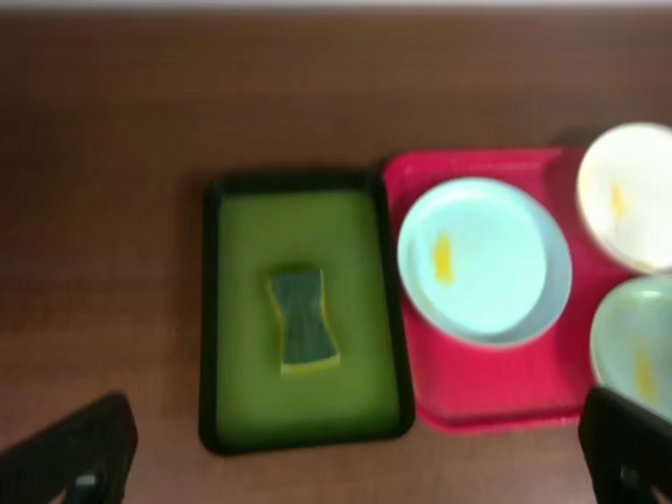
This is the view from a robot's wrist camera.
What depth does the camera see pixel (480, 405) at, in mm? No need to be exact.
Answer: 439mm.
Compute the depth of the tray located at (500, 412) in camera coordinates. (in mm) No need to be exact. Write "n/a" for anything that's not in the picture.
Answer: 436mm.
Quick one: depth of pixel (473, 81), in mm? No need to be exact.
Answer: 614mm.
